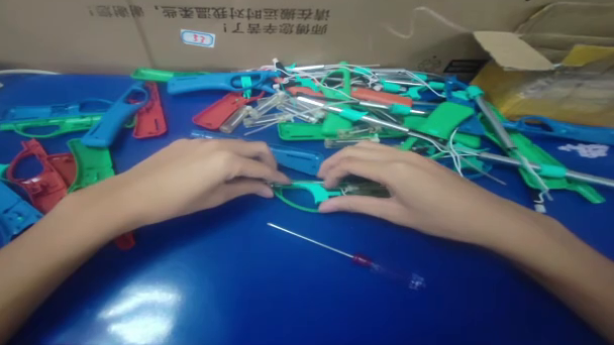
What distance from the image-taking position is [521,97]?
0.398 m

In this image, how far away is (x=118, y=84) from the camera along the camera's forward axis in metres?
0.385

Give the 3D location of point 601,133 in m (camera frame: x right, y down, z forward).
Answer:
(0.344, -0.068, 0.434)

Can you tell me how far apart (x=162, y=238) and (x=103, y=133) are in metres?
0.165

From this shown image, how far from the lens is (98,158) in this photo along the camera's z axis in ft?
1.019

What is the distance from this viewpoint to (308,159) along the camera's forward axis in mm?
345

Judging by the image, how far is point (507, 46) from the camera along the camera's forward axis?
36.4 centimetres

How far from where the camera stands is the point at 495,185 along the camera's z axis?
36.2cm

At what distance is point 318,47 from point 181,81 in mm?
189

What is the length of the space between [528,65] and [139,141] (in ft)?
1.423

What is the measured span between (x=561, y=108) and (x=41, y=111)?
2.026ft

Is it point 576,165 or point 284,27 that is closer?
point 284,27

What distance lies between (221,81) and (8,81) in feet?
1.008

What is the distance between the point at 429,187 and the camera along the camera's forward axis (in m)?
0.252

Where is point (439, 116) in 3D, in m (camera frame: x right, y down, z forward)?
(0.150, -0.087, 0.387)

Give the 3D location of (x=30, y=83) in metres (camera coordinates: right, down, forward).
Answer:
(-0.384, -0.158, 0.378)

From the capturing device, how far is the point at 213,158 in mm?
237

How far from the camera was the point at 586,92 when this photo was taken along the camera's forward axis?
38.4 centimetres

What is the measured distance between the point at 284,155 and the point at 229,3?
0.238m
